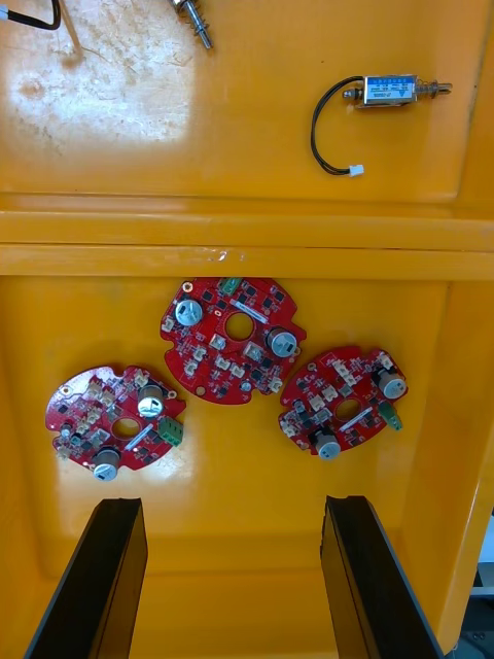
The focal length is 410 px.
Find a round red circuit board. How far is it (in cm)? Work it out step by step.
Pixel: (86, 415)
Opposite edges: (54, 441), (177, 396)
Size in the image = √((177 − 54)² + (441 − 396)²) = 131 px
True size ≈ 9.1 cm
Distance from the camera = focal length × true size ÷ size in the image = 410 × 9.1 ÷ 131 = 28.5 cm
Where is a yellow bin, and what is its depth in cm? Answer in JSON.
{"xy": [118, 159], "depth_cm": 23.4}
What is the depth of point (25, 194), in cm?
23.7
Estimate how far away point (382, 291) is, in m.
0.27
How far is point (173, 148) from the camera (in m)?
0.23
